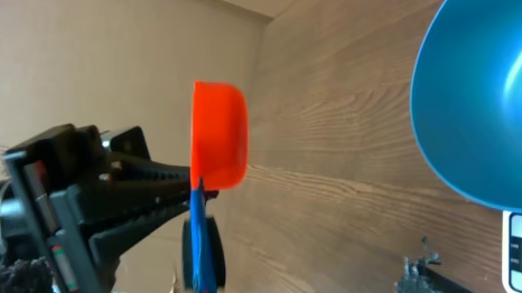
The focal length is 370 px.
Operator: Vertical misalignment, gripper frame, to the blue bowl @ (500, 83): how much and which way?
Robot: Up by 0.2 in
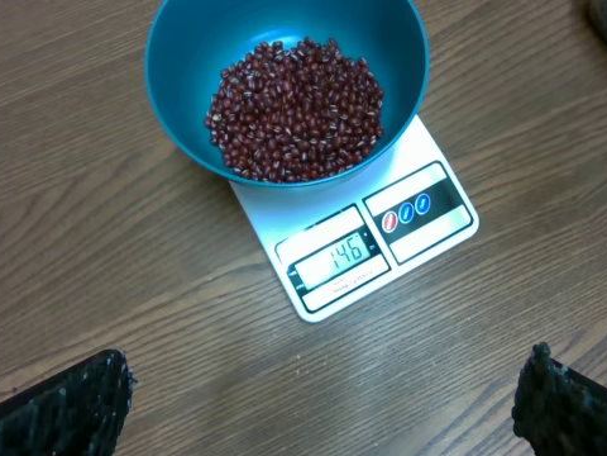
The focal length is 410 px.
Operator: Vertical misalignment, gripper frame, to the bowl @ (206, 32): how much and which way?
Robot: Up by 2.7 in
